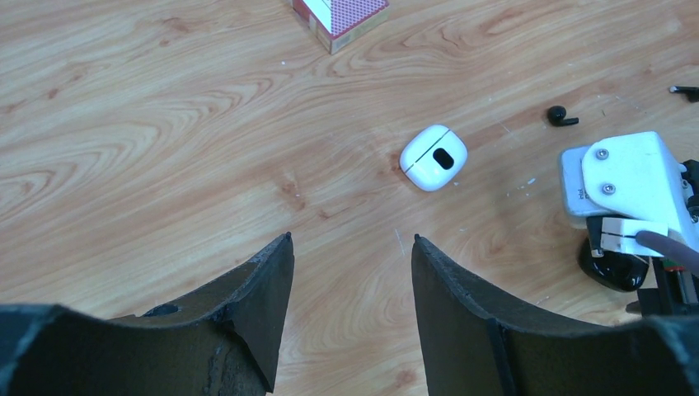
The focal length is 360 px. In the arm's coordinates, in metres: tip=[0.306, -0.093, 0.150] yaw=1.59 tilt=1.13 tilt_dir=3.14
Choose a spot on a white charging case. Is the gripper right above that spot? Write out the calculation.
White charging case: pixel (435, 154)
Spot straight below the gripper: (341, 263)
Gap right in the image ≈ 0.072 m
Gap up in the image ≈ 0.086 m
Image right, in the arm's axes = (cos(yaw), sin(yaw)) = (cos(1.59), sin(1.59)) = (-0.019, 1.000)
Image up, in the arm's axes = (-sin(yaw), cos(yaw)) = (-1.000, -0.019)
Move = gap right × image right + gap up × image up = 0.072 × (-0.019, 1.000) + 0.086 × (-1.000, -0.019) = (-0.087, 0.070) m
Target = tip + move = (0.306, -0.093) + (-0.087, 0.070) = (0.219, -0.023) m
Distance to move = √((-0.087)² + 0.070²) = 0.112 m
Lined up (within 0.02 m)? 0.112 ≥ 0.02, so no
